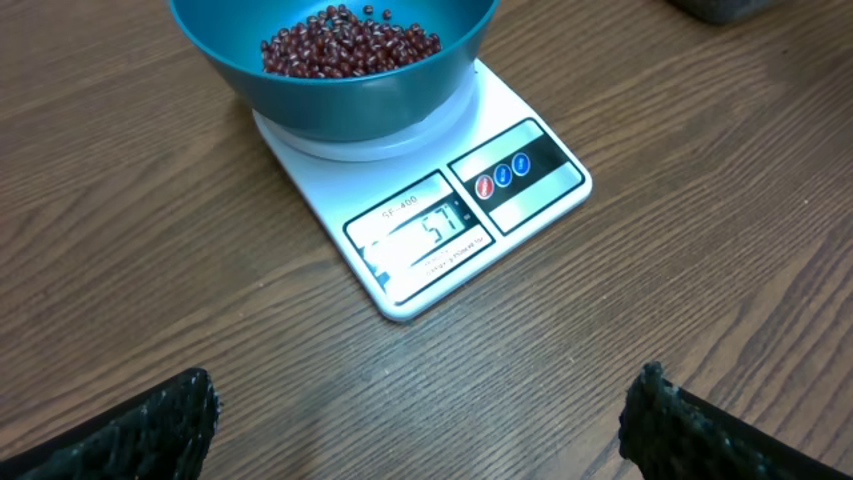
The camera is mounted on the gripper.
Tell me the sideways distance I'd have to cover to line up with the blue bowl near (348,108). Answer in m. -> left: 0.035 m
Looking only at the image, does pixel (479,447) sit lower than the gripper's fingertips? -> yes
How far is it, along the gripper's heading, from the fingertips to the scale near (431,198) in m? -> 0.164 m
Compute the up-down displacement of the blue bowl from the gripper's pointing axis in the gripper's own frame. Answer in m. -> up: 0.040 m
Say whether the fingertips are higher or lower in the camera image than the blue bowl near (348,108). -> lower
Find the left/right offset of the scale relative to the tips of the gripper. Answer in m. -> right: 0.002 m
